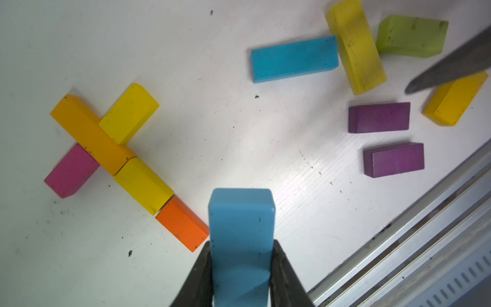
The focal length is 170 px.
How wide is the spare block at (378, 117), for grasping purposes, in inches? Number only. 1.1
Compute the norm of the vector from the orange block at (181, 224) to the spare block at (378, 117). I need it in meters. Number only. 0.249
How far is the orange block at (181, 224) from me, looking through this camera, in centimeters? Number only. 20.2
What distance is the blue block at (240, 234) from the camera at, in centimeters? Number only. 7.7
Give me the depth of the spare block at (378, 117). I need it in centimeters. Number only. 18.8
